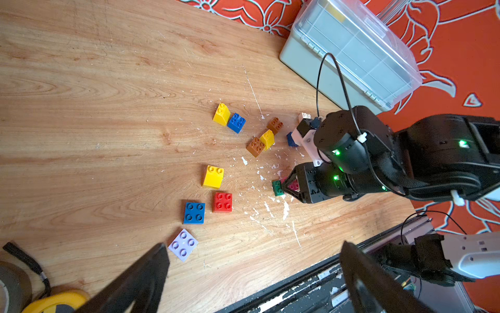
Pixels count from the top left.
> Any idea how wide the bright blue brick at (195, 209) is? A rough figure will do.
0.03 m
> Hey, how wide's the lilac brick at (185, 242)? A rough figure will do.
0.03 m
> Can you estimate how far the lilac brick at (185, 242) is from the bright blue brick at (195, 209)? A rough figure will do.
0.05 m
